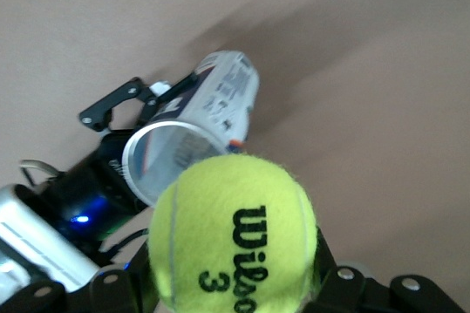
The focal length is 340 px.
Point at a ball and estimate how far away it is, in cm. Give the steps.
Position in the image: (233, 237)
Edges: (148, 238), (316, 238)
Apparent span = 316 - 148 = 168 px
Real span ≈ 6.3 cm
Distance from the camera = focal length * real span / apparent span = 340 * 6.3 / 168 = 12.8 cm
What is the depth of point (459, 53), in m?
0.39
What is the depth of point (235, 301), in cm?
11.7
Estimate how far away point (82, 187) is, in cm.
28.3
